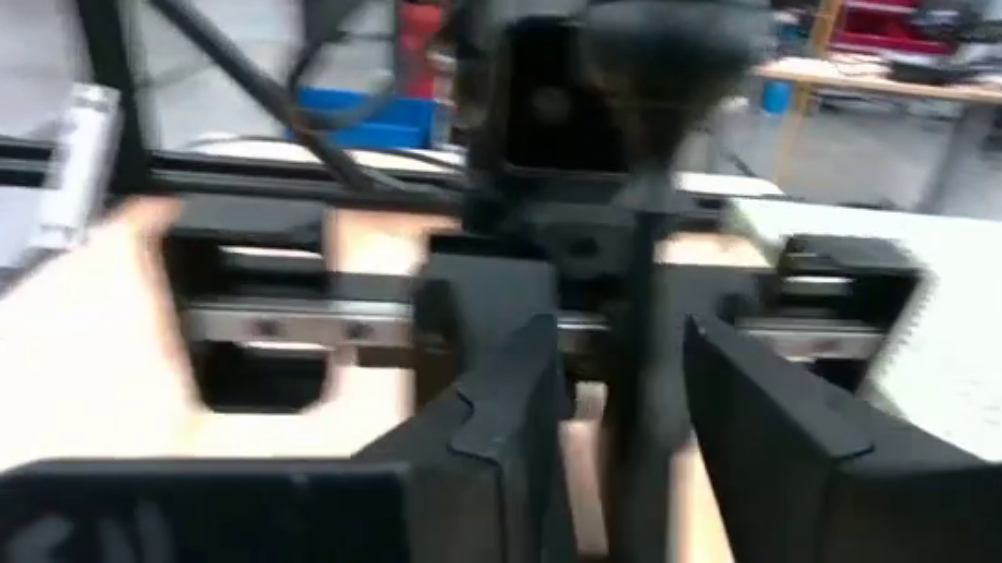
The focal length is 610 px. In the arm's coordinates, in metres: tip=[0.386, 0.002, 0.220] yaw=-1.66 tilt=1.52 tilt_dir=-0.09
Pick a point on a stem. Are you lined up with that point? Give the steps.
Stem: pixel (648, 359)
Spot straight below the gripper: (614, 378)
Error right in the image ≈ 0.006 m
Error up in the image ≈ 0.004 m
Image right, in the arm's axes = (cos(yaw), sin(yaw)) = (cos(-1.66), sin(-1.66)) = (-0.089, -0.996)
Image up, in the arm's axes = (-sin(yaw), cos(yaw)) = (0.996, -0.089)
Move = error right × image right + error up × image up = 0.006 × (-0.089, -0.996) + 0.004 × (0.996, -0.089) = (0.003, -0.006) m
New position = tip + move = (0.386, 0.002) + (0.003, -0.006) = (0.389, -0.004) m
Length of the move = √(0.003² + (-0.006)²) = 0.007 m
Lined up (within 0.02 m)? 0.007 < 0.02, so yes
